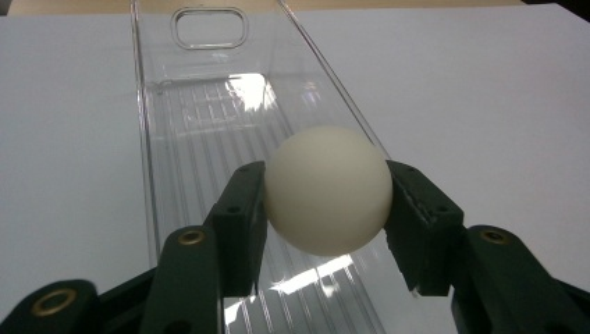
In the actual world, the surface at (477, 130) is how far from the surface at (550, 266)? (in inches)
Roughly 5 inches.
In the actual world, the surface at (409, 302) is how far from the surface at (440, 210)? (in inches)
Roughly 5 inches.
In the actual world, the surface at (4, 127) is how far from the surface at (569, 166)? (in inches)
Roughly 17 inches.
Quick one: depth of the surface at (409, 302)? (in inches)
Roughly 7 inches.
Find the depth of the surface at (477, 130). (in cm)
Roughly 28 centimetres.
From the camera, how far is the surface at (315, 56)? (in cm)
Roughly 18 centimetres.
